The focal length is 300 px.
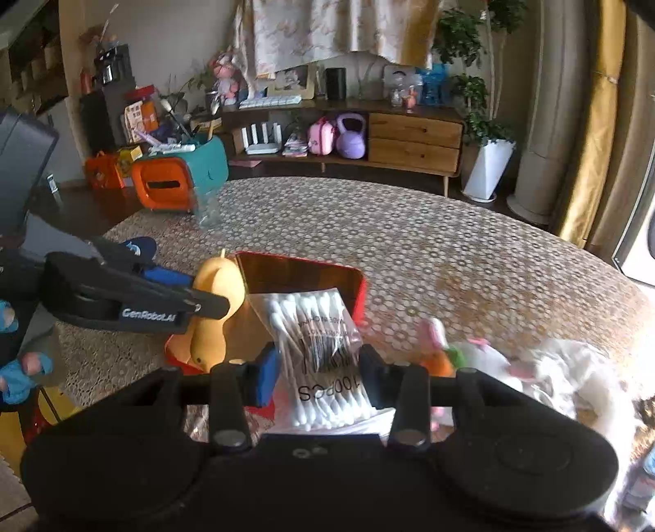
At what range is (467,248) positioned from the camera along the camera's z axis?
1.624 ft

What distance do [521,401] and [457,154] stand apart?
168.0 cm

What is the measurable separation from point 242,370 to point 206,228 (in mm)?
538

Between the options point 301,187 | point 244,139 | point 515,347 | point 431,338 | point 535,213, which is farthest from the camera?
point 244,139

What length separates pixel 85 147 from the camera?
2.096 metres

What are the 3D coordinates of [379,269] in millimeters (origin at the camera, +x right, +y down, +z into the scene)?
(87, -14, 460)

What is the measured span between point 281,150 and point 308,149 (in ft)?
0.658

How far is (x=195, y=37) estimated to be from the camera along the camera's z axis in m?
1.508

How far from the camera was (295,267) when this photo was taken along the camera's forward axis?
0.393 meters

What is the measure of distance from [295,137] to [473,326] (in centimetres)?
168.2

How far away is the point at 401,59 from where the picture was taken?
1346 millimetres

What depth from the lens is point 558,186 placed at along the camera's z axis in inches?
48.19

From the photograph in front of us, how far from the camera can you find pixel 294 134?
174.1cm

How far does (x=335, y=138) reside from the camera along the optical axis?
1627mm

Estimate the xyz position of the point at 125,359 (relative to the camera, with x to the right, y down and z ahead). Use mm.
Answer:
(-268, 110, 344)

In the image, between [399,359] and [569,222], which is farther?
[569,222]

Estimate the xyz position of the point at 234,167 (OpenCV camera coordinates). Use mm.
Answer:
(-586, -751, 1891)

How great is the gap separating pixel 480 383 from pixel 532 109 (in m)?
1.787

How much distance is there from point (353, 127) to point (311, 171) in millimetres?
426

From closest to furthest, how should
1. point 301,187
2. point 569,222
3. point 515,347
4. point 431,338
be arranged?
1. point 431,338
2. point 515,347
3. point 301,187
4. point 569,222

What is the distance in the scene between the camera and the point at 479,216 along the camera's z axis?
574mm

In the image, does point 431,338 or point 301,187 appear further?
point 301,187

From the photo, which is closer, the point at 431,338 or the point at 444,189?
the point at 431,338
